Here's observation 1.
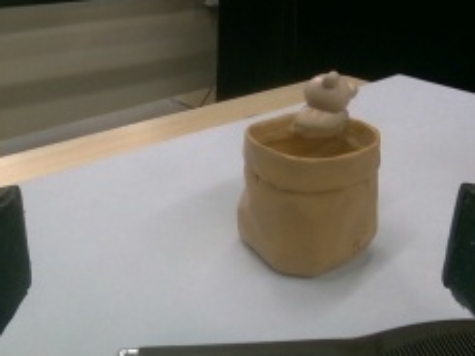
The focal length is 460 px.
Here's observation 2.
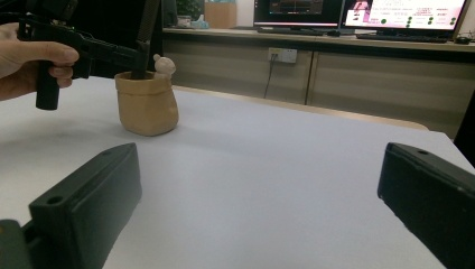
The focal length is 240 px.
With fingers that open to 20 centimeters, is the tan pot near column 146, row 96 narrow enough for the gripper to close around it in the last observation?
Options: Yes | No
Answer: Yes
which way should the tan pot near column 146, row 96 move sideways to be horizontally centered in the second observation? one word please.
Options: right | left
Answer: right
